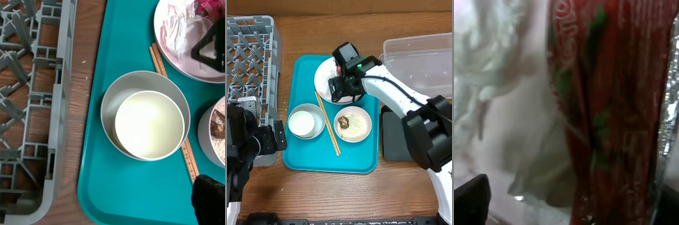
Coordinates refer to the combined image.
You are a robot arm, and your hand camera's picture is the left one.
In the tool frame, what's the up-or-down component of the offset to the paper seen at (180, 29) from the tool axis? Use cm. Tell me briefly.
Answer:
3.5cm up relative to the gripper axis.
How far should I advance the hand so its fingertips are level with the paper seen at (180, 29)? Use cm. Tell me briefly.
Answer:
It's 30.7cm.
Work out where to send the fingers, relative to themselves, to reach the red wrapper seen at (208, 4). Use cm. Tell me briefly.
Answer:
The red wrapper seen at (208, 4) is 19.1cm to the right, 7.4cm up and 31.3cm forward.
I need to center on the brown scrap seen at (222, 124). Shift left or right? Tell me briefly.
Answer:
For the brown scrap seen at (222, 124), it's right.
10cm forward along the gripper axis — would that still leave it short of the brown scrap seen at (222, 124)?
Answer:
Yes.
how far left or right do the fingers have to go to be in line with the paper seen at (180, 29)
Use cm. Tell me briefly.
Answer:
Approximately 14.8cm to the right.
